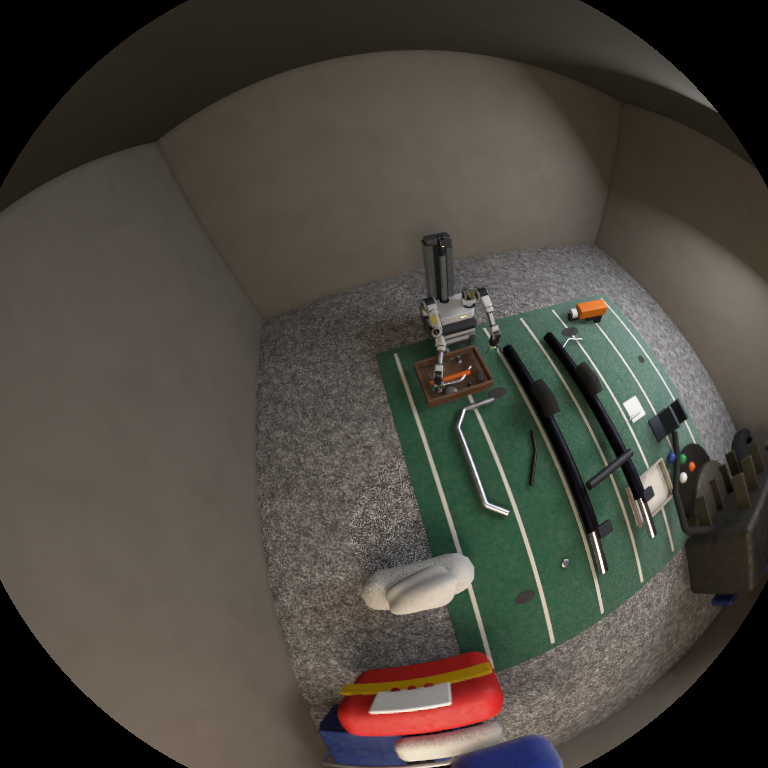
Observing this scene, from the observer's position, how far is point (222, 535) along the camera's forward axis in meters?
1.277

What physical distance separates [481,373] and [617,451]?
4.404 ft

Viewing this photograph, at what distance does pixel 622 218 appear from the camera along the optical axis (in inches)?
82.88

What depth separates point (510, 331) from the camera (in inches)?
89.19

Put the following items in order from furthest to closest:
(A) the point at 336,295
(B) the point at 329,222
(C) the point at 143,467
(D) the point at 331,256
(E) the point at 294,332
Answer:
(A) the point at 336,295
(E) the point at 294,332
(D) the point at 331,256
(B) the point at 329,222
(C) the point at 143,467

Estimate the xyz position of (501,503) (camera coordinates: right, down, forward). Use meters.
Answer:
(0.811, 0.825, 1.538)

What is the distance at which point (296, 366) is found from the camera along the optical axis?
8.283 ft

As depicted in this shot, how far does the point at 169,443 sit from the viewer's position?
1.138m

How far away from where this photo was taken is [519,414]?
1843 millimetres

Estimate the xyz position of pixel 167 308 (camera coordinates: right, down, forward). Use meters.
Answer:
(-1.529, -0.533, 1.332)

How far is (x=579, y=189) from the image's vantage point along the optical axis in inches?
83.78

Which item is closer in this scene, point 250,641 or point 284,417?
point 250,641

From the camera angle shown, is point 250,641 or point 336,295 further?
point 336,295

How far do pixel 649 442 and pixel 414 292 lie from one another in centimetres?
289.8

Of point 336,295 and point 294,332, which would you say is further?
point 336,295

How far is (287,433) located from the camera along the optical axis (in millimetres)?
2143

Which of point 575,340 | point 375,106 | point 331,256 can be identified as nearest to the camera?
point 375,106

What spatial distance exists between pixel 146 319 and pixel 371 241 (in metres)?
2.309

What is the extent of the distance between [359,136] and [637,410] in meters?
3.547

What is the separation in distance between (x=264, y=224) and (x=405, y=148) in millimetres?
1574

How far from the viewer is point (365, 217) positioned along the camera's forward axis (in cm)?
231.5

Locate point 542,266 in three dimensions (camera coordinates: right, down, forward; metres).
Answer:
(2.086, -1.547, 2.736)

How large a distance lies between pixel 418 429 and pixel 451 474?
1.404 ft
